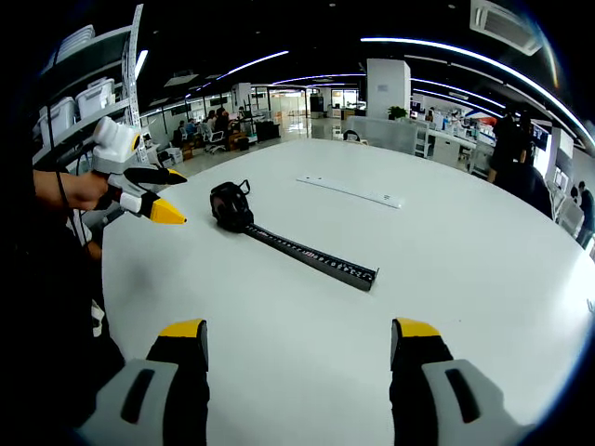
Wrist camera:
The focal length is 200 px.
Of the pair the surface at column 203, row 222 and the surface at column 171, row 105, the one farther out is the surface at column 171, row 105.
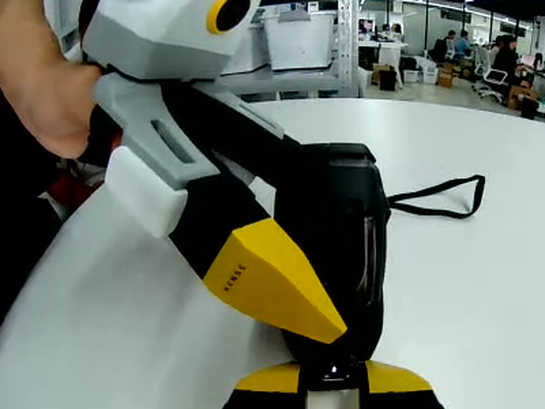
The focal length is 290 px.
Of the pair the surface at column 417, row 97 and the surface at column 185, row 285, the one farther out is the surface at column 417, row 97.
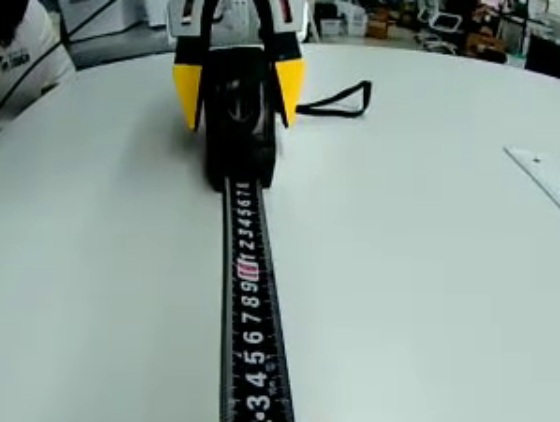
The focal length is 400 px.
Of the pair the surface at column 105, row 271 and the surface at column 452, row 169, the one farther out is the surface at column 452, row 169.
